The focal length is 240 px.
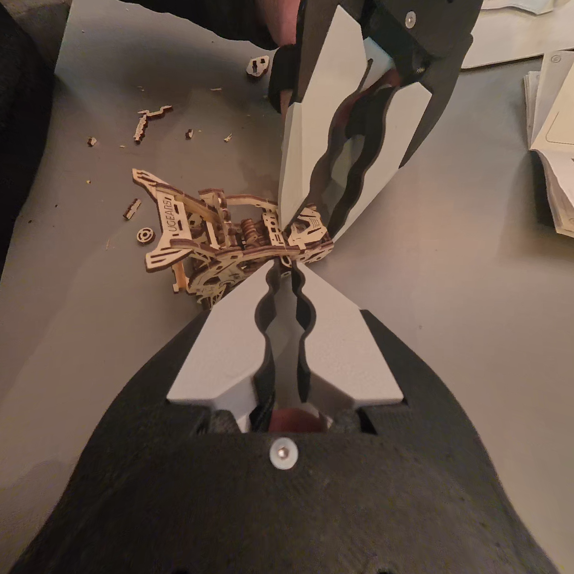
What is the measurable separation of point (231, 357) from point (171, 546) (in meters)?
0.04

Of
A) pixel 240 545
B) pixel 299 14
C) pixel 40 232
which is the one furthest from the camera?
pixel 40 232

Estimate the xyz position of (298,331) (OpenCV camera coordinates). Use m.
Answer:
(0.007, 0.029, 0.157)

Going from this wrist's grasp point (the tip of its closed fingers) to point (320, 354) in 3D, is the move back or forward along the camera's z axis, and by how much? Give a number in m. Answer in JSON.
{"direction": "back", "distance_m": 0.076}

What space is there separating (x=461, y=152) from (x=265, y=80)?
0.20 metres

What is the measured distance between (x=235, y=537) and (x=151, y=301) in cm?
16.2

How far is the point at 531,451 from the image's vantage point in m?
0.13

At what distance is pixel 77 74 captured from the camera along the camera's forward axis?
10.44 inches

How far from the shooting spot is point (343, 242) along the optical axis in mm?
176

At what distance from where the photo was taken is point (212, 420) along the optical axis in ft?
0.19

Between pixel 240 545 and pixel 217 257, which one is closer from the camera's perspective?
pixel 240 545

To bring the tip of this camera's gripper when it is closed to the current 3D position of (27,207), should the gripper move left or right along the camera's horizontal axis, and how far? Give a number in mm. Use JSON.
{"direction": "left", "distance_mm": 224}

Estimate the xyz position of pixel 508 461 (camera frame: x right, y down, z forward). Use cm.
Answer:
(11.6, 9.2, 12.6)

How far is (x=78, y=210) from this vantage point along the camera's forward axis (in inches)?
7.98

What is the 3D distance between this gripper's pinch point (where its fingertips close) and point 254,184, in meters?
0.09

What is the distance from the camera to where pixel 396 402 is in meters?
0.06

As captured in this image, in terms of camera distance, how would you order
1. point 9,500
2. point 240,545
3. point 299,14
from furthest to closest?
point 9,500 > point 299,14 > point 240,545

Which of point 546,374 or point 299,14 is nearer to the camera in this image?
point 299,14

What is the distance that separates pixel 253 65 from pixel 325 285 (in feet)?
0.88

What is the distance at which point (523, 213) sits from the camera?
0.17 meters

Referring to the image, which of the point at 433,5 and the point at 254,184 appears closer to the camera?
the point at 433,5

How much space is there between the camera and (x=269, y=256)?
14.0 centimetres

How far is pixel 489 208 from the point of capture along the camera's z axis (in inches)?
6.94

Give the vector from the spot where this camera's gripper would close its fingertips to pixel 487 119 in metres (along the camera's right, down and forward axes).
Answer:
(0.169, -0.127, 0.051)

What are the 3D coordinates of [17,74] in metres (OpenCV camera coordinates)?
(-0.230, -0.181, 0.205)

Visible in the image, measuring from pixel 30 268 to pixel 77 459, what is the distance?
5.73 inches

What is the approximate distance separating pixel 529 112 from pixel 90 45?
460 mm
